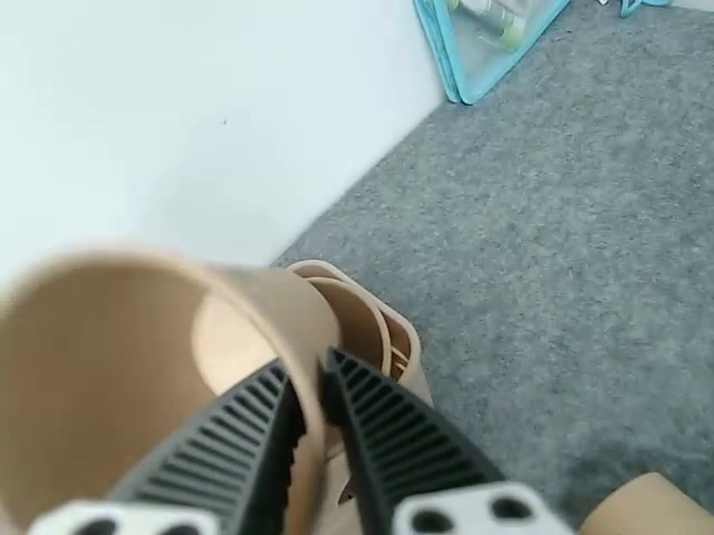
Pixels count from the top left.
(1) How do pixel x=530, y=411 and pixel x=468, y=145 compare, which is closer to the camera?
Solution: Pixel x=530, y=411.
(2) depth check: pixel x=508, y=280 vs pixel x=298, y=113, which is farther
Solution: Pixel x=298, y=113.
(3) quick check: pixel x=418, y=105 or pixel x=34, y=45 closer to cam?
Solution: Pixel x=34, y=45.
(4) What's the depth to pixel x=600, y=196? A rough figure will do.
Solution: 330 millimetres.
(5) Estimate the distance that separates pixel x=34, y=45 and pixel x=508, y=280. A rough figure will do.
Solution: 305 millimetres.
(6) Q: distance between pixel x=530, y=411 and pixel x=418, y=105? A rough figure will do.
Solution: 295 millimetres.
